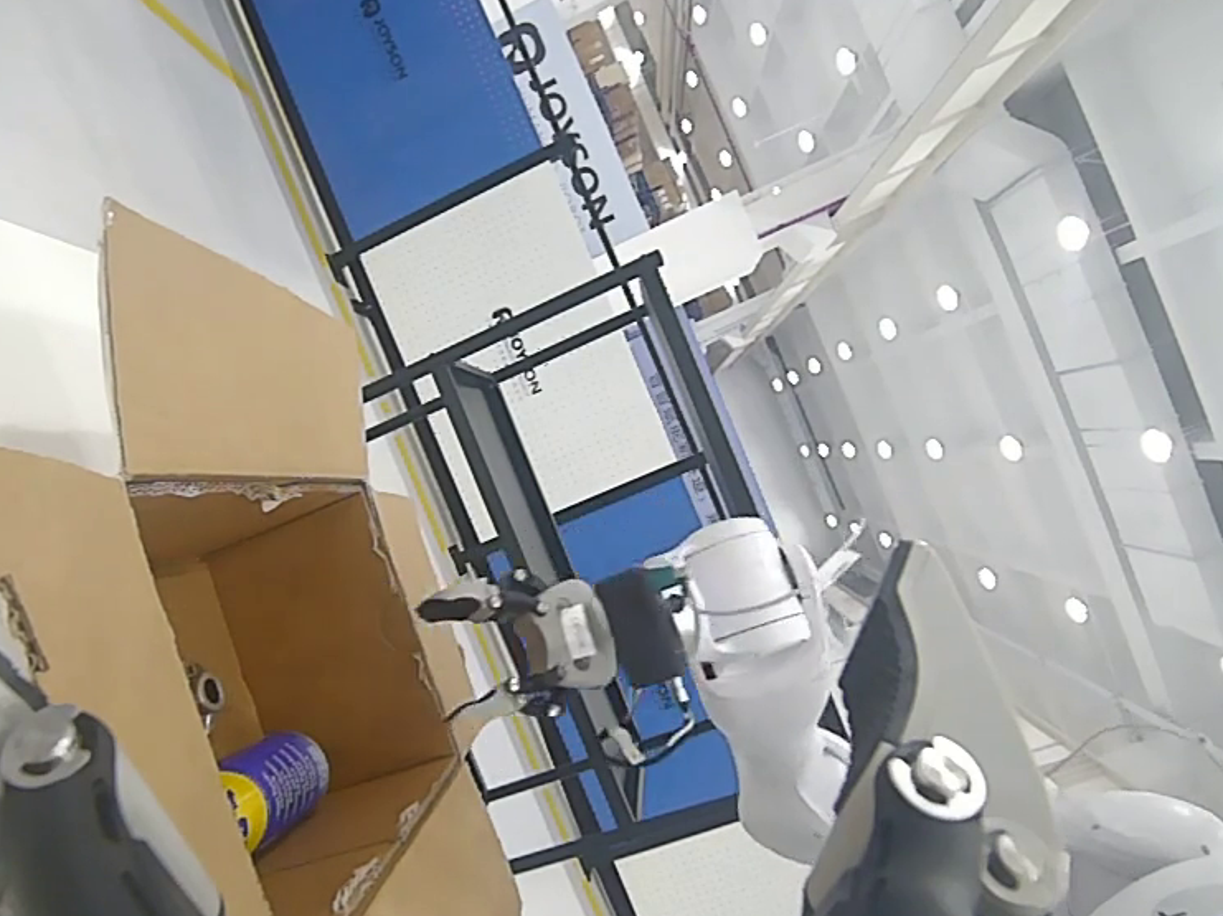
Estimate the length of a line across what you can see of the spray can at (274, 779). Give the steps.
Real size ≈ 6.2 cm
Edges: (256, 742), (296, 823)
Size in the image = √((296 − 256)² + (823 − 742)²) = 90 px
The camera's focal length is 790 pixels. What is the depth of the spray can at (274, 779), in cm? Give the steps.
Distance from the camera = focal length × real size ÷ size in the image = 790 × 6.2 ÷ 90 = 54.4 cm
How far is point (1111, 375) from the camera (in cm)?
456.5
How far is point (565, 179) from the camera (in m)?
3.324
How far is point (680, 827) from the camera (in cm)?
129.1
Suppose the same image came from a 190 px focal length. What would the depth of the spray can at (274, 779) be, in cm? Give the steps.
Distance from the camera = focal length × real size ÷ size in the image = 190 × 6.2 ÷ 90 = 13.1 cm
